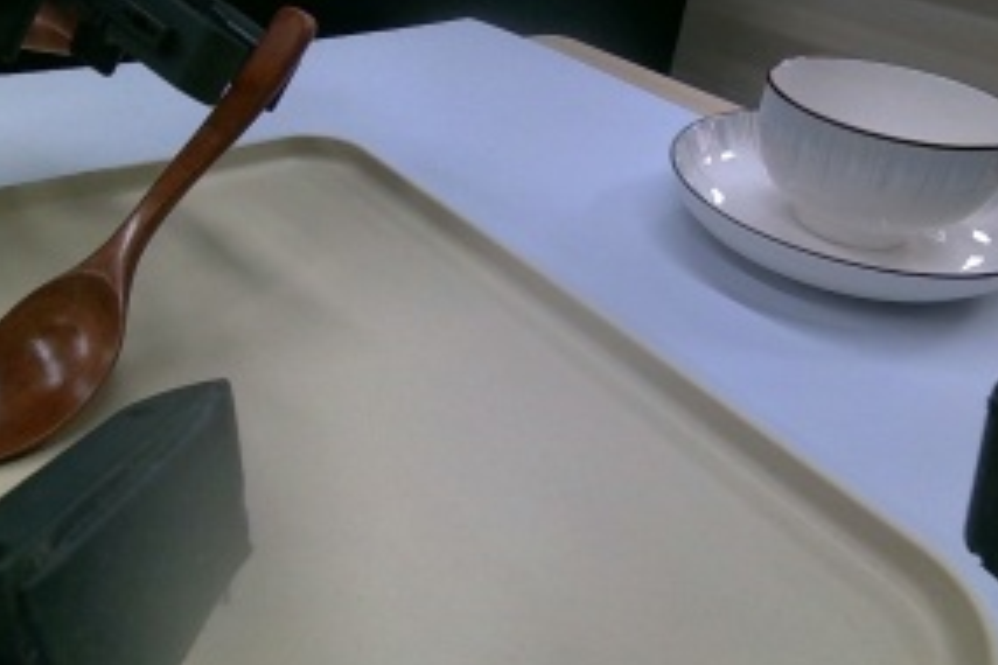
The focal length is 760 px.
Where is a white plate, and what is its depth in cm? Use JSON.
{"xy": [908, 278], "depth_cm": 30.0}
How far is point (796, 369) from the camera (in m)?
0.293
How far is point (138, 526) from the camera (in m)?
0.066
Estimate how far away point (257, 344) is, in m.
0.273
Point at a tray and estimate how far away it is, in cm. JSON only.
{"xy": [569, 586], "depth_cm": 20.3}
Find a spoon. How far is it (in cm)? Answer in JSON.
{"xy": [36, 365], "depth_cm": 23.1}
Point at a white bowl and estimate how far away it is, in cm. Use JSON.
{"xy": [891, 145], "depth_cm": 29.7}
